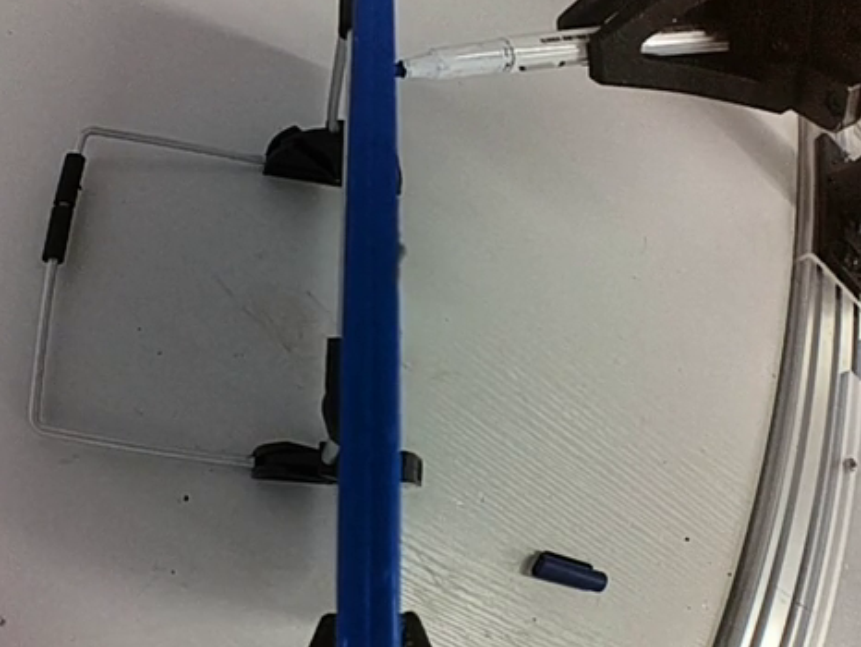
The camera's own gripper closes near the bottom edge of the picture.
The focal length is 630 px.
> Say whether the arm needs to shift left or right to align with the marker at x=553, y=48.
Easy: right.
> My hand camera: how far up or down to the marker at x=553, y=48 from my aim?
I'd say 8.5 cm up.
> Suppose you drive the end effector forward by 20 cm. Would you still come up short of the marker at x=553, y=48?
no
